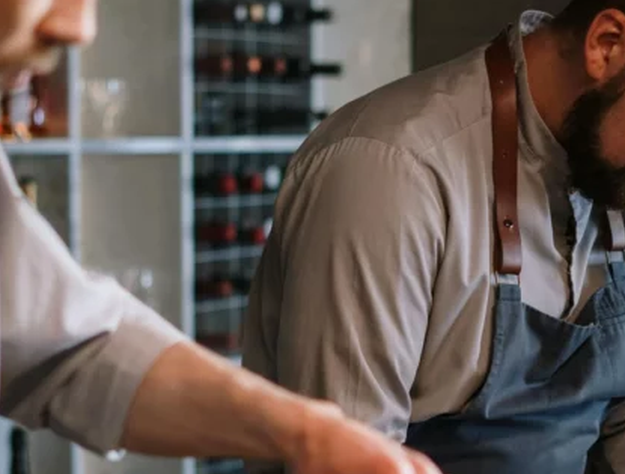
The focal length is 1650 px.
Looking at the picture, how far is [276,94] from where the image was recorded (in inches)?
166

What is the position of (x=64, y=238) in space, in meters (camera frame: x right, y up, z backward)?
(-0.54, 0.00, -3.61)

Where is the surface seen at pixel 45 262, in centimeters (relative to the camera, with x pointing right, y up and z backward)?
(-22, -2, -138)

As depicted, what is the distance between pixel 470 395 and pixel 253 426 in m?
0.85

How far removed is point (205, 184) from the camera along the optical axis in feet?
12.8

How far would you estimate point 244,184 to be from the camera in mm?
3950

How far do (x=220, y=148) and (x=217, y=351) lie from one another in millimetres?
482

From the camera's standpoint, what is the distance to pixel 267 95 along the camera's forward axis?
4219 millimetres

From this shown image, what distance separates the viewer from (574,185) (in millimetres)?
2178

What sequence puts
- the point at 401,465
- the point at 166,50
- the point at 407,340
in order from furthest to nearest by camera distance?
the point at 166,50 > the point at 407,340 > the point at 401,465

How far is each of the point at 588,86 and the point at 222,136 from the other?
1.92 m

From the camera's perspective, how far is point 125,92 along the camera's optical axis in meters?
3.82

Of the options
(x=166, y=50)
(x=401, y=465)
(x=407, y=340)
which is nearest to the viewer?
(x=401, y=465)

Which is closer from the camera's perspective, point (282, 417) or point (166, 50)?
point (282, 417)

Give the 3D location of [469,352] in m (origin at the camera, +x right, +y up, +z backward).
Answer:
(0.20, -0.15, -2.06)

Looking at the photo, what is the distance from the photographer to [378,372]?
1.92 metres

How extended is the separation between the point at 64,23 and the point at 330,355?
0.88 metres

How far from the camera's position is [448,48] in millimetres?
4328

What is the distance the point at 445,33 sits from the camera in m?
4.33

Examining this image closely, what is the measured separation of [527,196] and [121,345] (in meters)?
0.90

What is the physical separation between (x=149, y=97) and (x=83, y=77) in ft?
0.51

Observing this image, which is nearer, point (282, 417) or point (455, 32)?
point (282, 417)
